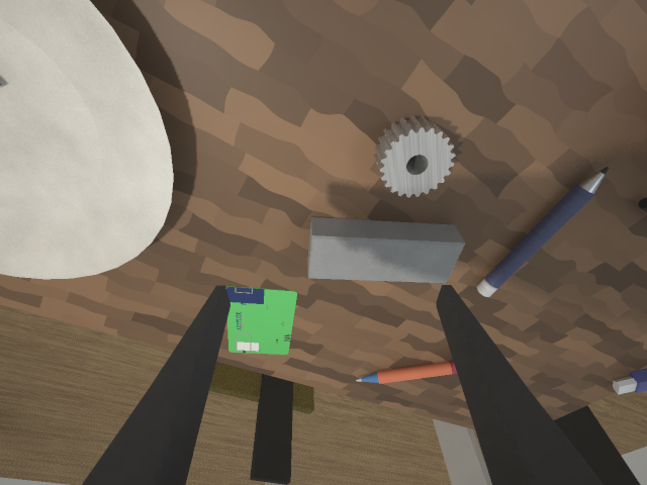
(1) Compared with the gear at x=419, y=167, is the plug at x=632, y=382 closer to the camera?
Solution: No
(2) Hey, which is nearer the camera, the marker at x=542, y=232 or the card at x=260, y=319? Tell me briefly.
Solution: The closer one is the marker.
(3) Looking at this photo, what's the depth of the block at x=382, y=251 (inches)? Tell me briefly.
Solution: That's 7.9in.
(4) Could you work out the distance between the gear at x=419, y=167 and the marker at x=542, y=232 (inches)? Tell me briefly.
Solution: About 4.1in apart.
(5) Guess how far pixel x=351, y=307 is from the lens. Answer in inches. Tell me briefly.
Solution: 10.5in or so.
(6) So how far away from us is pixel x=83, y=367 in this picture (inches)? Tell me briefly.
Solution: Its depth is about 76.7in.
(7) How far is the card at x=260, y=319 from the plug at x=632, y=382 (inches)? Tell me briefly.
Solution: My estimate is 15.8in.
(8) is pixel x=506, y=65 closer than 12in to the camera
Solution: Yes
